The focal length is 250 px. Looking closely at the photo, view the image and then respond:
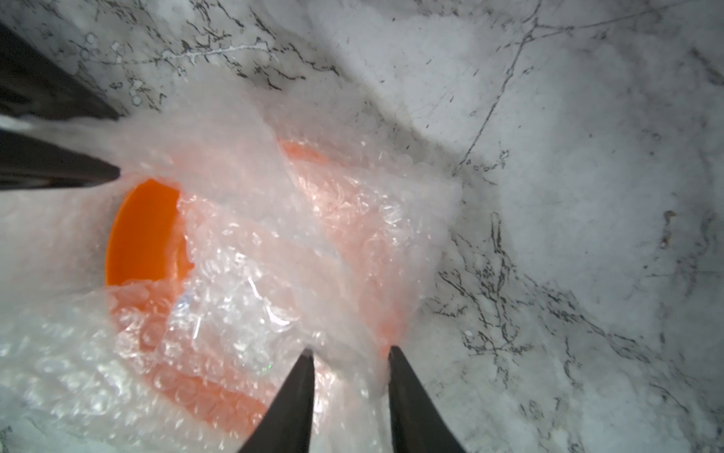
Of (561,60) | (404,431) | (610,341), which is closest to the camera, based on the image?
(404,431)

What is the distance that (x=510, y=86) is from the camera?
12.7 centimetres

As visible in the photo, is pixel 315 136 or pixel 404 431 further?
pixel 315 136

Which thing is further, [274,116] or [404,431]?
[274,116]

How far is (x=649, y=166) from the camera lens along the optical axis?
0.129 m

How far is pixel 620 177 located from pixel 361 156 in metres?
0.135

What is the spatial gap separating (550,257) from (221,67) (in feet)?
0.661

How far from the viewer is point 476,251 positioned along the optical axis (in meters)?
0.141

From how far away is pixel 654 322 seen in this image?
142mm

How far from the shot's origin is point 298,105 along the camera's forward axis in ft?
0.442

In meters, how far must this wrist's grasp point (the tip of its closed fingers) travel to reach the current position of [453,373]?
0.090

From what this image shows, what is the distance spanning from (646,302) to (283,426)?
0.196m

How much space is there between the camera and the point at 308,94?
13.4 cm

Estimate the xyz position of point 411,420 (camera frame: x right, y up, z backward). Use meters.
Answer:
(0.015, -0.046, -0.062)

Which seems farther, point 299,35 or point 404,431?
point 299,35

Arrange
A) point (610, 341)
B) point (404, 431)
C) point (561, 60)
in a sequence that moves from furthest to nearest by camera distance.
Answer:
point (610, 341)
point (561, 60)
point (404, 431)

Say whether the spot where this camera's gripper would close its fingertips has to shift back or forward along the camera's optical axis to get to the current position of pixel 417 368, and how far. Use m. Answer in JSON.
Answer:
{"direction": "forward", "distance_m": 0.058}

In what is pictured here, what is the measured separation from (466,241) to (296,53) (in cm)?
13.0

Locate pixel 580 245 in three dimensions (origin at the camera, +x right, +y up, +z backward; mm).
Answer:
(123, -13, -137)

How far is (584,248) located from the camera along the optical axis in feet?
0.451

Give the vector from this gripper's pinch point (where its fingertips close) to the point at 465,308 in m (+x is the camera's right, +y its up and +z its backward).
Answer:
(0.064, 0.003, -0.051)

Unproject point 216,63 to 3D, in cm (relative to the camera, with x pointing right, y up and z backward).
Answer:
(-7.2, 7.7, -13.4)

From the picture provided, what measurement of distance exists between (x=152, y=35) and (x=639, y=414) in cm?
34.0

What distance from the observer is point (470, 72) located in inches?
5.01

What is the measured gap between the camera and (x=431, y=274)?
14.4 cm

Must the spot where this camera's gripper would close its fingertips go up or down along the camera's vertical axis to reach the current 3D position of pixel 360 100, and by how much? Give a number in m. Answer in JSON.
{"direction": "up", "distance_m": 0.108}

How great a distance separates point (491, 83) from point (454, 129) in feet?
0.087
